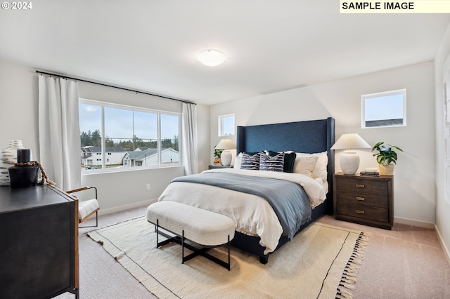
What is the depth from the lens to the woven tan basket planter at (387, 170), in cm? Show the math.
Edge pixels: (378, 169), (394, 169)
Physical span parallel to the image plane ≈ 23.1 cm
Span in the image = 394 - 378 = 16 px
Focal length ≈ 210 px
Depth = focal length · physical span / span in the image = 210 · 23.1 / 16 = 303.2 cm
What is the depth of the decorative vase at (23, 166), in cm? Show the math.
Edge pixels: (23, 149), (23, 188)
Physical span parallel to the image plane ≈ 22.5 cm
Span in the image = 188 - 149 = 39 px
Depth = focal length · physical span / span in the image = 210 · 22.5 / 39 = 121.2 cm
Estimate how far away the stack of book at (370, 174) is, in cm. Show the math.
Edge pixels: (359, 173), (379, 174)
Physical span parallel to the image plane ≈ 29.5 cm
Span in the image = √((379 - 359)² + (174 - 173)²) = 20 px
Depth = focal length · physical span / span in the image = 210 · 29.5 / 20 = 309.8 cm
